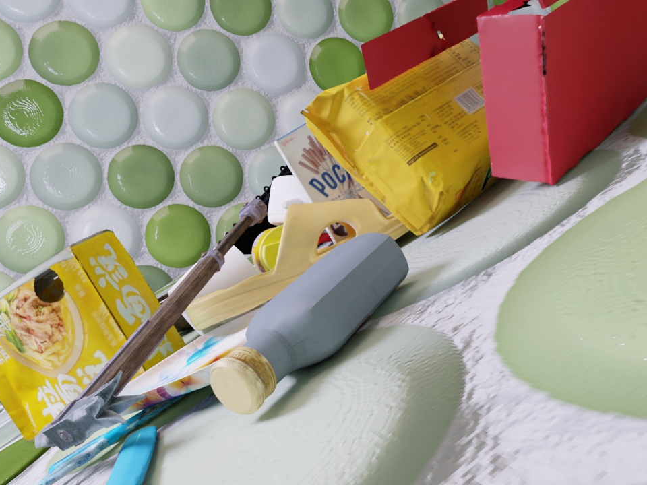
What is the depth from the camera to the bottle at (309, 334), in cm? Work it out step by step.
Opposite edges: (216, 397), (399, 247)
Actual span across the view ~ 15.3 cm
Apparent span = sqrt((399 - 216)**2 + (397 - 247)**2) = 237 px
Focal length ~ 620 px
Depth = focal length * actual span / apparent span = 620 * 15.3 / 237 = 40.0 cm
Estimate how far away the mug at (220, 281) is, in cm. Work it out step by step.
Opposite edges: (176, 325), (254, 266)
Actual span across the view ~ 11.2 cm
Apparent span = sqrt((254 - 176)**2 + (325 - 266)**2) = 98 px
Depth = focal length * actual span / apparent span = 620 * 11.2 / 98 = 70.9 cm
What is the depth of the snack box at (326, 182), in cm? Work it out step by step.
Opposite edges: (286, 134), (349, 237)
Actual span across the view ~ 13.2 cm
Apparent span = sqrt((349 - 286)**2 + (237 - 134)**2) = 121 px
Depth = focal length * actual span / apparent span = 620 * 13.2 / 121 = 67.6 cm
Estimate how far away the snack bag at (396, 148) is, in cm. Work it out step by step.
Opposite edges: (308, 129), (480, 56)
Actual span across the view ~ 17.9 cm
Apparent span = sqrt((480 - 308)**2 + (129 - 56)**2) = 187 px
Depth = focal length * actual span / apparent span = 620 * 17.9 / 187 = 59.3 cm
